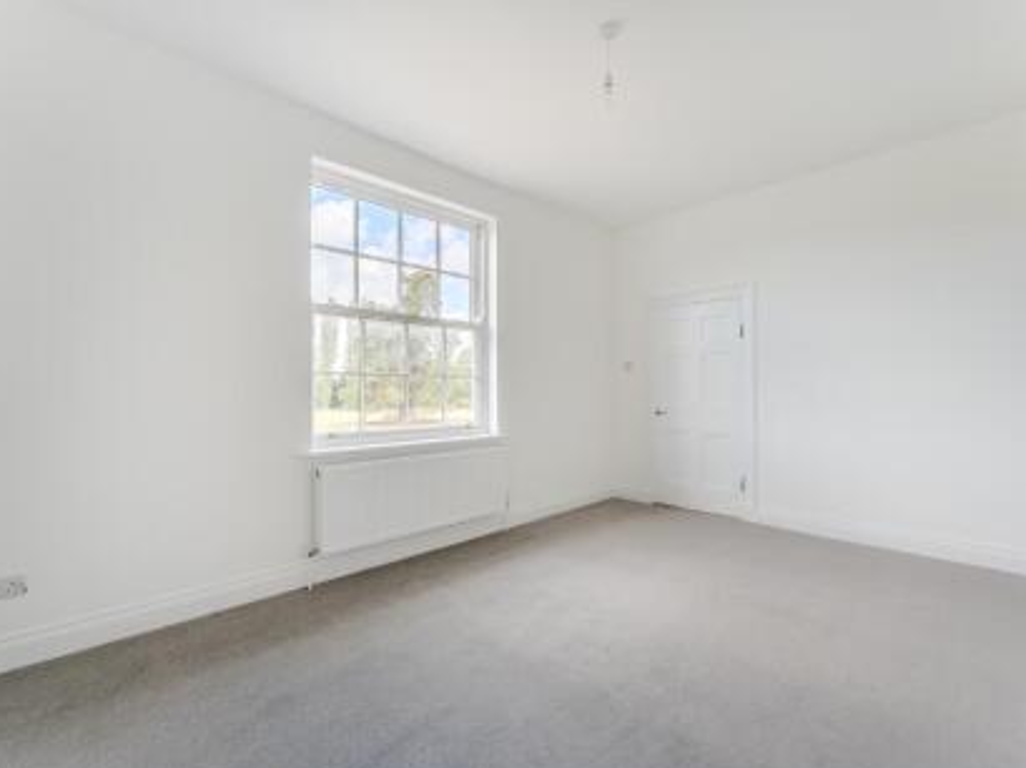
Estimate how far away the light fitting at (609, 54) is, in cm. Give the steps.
Edge pixels: (615, 18), (607, 100)
Physical span ≈ 38.0 cm
Span in the image = √((615 - 607)² + (100 - 18)²) = 82 px
Focal length ≈ 460 px
Distance from the camera = focal length × physical span / span in the image = 460 × 38.0 / 82 = 213.2 cm
